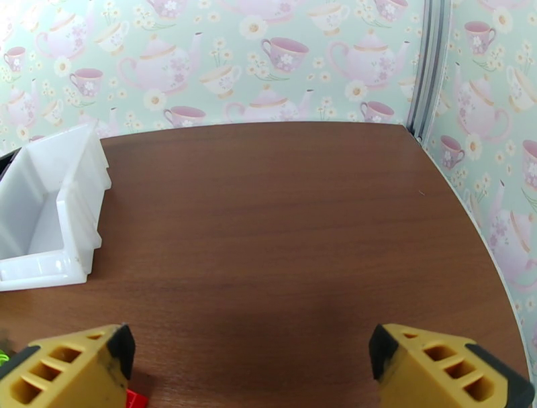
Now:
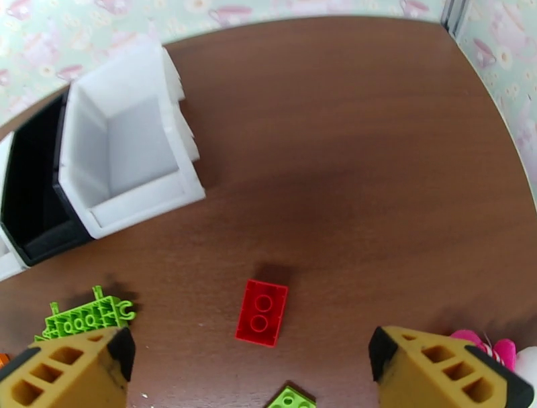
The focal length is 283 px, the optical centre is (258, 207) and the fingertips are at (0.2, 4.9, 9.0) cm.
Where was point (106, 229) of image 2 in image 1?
[4, 284]
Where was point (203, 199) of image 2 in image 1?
[82, 285]
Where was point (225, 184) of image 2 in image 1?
[115, 278]
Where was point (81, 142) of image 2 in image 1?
[11, 202]
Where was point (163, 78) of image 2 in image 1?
[80, 155]
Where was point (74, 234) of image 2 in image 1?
out of view
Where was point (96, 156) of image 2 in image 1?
[23, 222]
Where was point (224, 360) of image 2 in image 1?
out of view
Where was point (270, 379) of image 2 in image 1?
out of view
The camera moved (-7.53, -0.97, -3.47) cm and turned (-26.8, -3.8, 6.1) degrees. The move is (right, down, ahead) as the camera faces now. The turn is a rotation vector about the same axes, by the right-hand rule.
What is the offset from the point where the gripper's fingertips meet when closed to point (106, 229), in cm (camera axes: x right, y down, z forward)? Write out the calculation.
In image 1: (4, 284)
Lens distortion: too large to triangulate
Estimated depth ~ 22.9 cm
Right of the camera ~ -13.9 cm
Down from the camera ~ 2.0 cm
From the fingertips = (right, down, depth) - fingertips = (-13.9, 2.0, 22.9) - (0.2, 4.9, 9.0) = (-14.1, -2.9, 13.9) cm
Between the fingers? no
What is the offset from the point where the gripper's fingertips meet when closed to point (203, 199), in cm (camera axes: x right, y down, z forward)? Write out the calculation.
In image 1: (82, 285)
Lens distortion: too large to triangulate
Estimated depth ~ 25.9 cm
Right of the camera ~ -5.2 cm
Down from the camera ~ -0.7 cm
From the fingertips = (right, down, depth) - fingertips = (-5.2, -0.7, 25.9) - (0.2, 4.9, 9.0) = (-5.4, -5.6, 16.9) cm
Between the fingers? no
